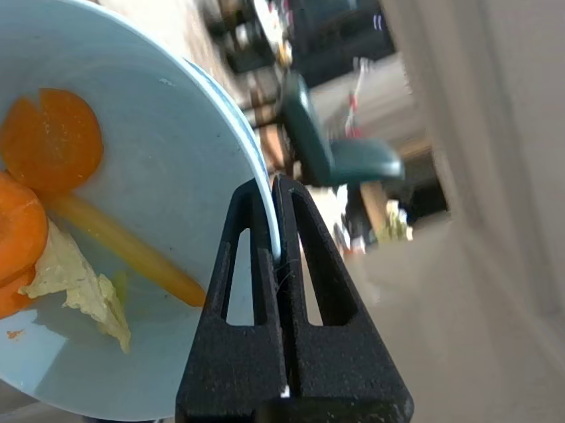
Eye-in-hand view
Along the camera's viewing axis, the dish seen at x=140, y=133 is 156 millimeters out.
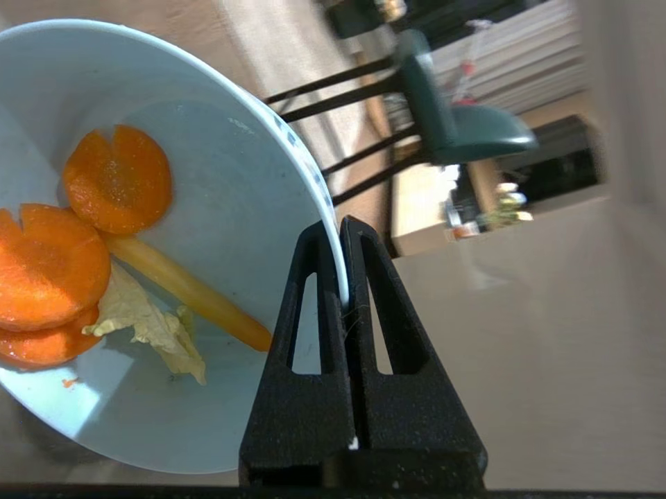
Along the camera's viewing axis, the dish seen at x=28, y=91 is 121 millimeters out.
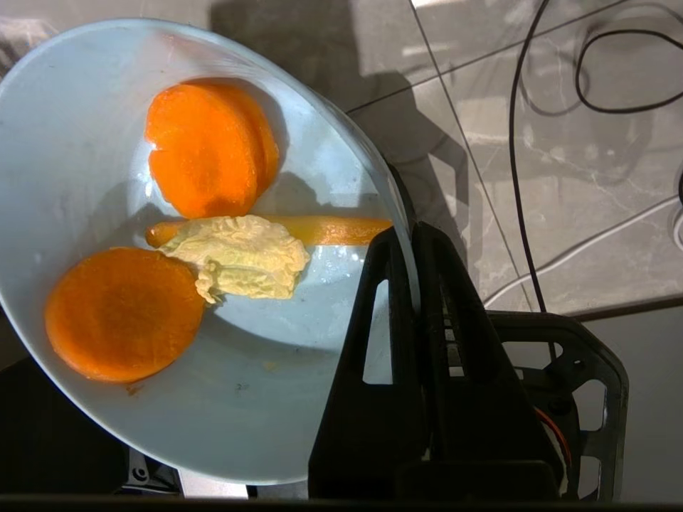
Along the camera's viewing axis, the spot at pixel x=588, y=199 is 694 millimeters out.
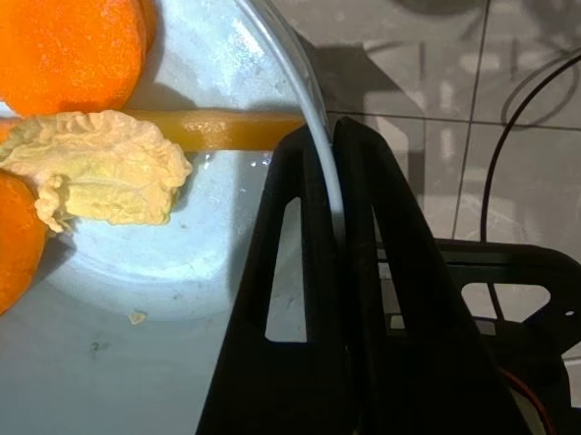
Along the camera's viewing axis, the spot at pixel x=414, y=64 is 701 millimeters out.
